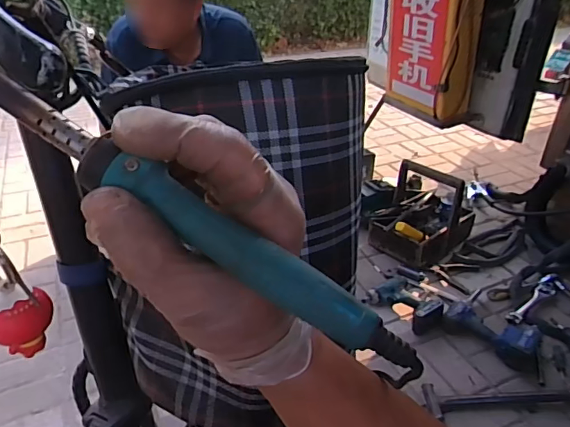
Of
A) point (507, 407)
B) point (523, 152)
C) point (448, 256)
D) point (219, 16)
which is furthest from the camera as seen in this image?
point (523, 152)

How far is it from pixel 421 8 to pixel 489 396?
1.21 metres

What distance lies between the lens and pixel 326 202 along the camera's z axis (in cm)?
34.9

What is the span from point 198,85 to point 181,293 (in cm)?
17.2

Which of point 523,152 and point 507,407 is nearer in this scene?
point 507,407

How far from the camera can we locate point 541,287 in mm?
1414

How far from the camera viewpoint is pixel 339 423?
261mm

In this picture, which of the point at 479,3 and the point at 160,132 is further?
the point at 479,3

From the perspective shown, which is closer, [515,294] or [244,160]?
[244,160]

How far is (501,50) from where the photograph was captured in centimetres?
146.3

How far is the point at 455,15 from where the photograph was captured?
1.42 metres

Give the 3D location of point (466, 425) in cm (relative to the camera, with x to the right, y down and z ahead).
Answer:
(41.7, 49.0, 106.4)

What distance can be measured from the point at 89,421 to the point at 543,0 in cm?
151.8

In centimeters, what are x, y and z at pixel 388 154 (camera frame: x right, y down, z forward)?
(48.3, -27.4, 218.6)

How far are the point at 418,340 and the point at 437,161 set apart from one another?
1.02 m

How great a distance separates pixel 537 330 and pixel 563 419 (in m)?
0.25

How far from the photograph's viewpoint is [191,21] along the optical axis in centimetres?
117.3

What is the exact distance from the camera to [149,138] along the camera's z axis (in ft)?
0.56

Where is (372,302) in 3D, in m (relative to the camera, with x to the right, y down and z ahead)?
(0.262, 0.267, 1.393)

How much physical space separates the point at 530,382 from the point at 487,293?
295 millimetres

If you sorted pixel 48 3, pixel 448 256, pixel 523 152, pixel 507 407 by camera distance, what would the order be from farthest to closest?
pixel 523 152
pixel 448 256
pixel 507 407
pixel 48 3

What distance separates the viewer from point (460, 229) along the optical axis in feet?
5.02

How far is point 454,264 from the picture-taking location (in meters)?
1.53
